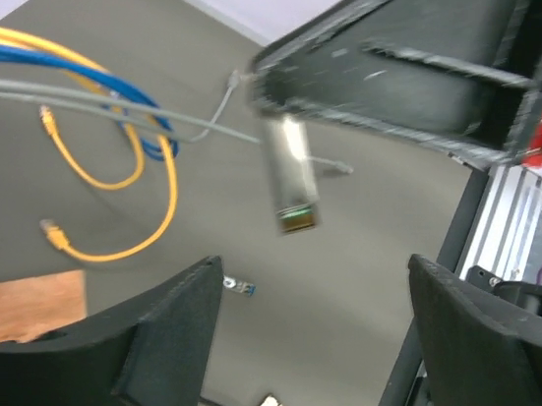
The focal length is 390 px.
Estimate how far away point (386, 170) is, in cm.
58.4
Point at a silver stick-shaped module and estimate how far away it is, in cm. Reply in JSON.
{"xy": [285, 145], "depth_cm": 12.3}
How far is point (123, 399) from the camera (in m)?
0.07
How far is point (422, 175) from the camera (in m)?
0.60
